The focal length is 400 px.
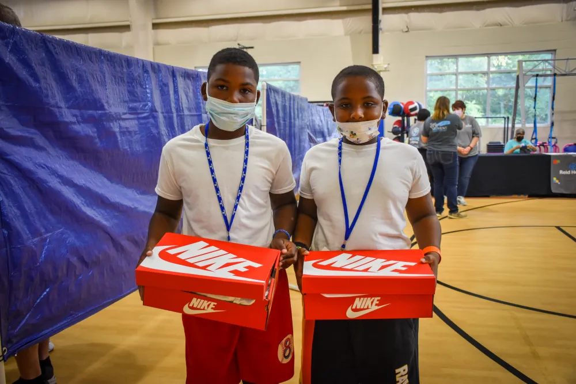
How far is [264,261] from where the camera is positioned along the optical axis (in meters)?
0.98

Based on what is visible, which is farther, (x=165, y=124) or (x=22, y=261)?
(x=165, y=124)

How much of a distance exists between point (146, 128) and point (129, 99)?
0.18 m

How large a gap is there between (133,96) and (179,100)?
0.46 metres

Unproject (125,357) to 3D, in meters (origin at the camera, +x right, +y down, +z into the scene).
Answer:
(-0.81, 0.83, 2.00)

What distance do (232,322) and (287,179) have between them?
0.46 m

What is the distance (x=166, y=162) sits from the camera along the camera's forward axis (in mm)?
1173

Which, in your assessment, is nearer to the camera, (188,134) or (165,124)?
(188,134)

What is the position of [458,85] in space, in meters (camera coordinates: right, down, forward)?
(4.33, -2.71, 10.17)

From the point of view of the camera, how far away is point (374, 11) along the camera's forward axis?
9.62 m

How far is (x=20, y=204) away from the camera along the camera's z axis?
4.78 ft

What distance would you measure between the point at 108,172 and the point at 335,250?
4.25ft

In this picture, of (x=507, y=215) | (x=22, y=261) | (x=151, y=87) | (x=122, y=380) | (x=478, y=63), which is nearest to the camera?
(x=22, y=261)

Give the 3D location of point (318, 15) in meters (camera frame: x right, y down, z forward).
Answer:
(0.80, -4.60, 10.41)

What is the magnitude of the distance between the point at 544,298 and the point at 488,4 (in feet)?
30.0

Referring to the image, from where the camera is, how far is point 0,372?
1.27 metres

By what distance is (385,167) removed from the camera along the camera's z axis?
1.12 m

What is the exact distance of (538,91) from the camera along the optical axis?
9867mm

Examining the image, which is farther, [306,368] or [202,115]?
[202,115]

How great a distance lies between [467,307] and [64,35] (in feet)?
42.4

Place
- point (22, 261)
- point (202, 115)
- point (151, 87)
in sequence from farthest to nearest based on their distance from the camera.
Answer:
1. point (202, 115)
2. point (151, 87)
3. point (22, 261)

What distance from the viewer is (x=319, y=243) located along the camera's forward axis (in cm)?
117

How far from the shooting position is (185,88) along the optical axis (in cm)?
258
